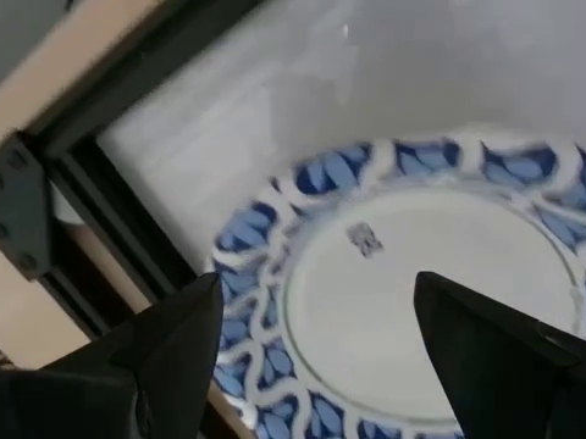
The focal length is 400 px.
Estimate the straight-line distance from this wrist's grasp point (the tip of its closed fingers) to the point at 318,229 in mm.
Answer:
72

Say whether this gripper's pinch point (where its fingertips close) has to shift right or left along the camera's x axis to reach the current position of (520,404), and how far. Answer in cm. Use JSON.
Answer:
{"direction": "right", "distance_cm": 3.1}

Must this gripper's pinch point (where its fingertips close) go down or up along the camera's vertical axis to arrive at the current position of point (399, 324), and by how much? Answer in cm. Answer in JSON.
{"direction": "down", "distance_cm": 3.1}

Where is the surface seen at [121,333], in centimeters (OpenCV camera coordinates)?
(-3.1, 2.0, 6.9)

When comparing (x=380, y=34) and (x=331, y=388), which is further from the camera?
(x=331, y=388)

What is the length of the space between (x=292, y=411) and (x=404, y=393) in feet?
0.19

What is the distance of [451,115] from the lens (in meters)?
0.15

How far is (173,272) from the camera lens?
0.640 ft

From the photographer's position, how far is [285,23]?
15.1cm

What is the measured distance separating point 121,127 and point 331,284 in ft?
0.40

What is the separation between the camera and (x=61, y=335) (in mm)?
241

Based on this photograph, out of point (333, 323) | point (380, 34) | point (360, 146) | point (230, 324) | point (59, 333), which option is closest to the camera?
point (360, 146)

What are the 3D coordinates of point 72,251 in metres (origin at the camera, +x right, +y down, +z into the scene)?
(-0.118, 0.017, 0.207)

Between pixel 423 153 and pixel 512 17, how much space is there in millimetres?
63

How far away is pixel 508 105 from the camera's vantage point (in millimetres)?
147

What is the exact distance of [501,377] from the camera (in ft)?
0.23

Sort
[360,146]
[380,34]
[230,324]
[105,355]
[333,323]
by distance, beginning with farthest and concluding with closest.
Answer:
1. [333,323]
2. [230,324]
3. [380,34]
4. [360,146]
5. [105,355]

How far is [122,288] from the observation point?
217 millimetres

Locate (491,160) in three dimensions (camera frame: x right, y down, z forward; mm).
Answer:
(60, -18, 121)

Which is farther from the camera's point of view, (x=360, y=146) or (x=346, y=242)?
(x=346, y=242)

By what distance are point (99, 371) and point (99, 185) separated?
14.2 centimetres

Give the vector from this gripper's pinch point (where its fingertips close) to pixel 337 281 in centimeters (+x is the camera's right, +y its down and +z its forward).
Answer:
(1.4, 0.9, 7.9)

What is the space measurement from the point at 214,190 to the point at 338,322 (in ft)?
0.29

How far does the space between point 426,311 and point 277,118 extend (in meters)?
0.10

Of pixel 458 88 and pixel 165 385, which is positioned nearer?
pixel 165 385

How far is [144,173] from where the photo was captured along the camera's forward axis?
18.6 cm

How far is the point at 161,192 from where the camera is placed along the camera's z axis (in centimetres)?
18.8
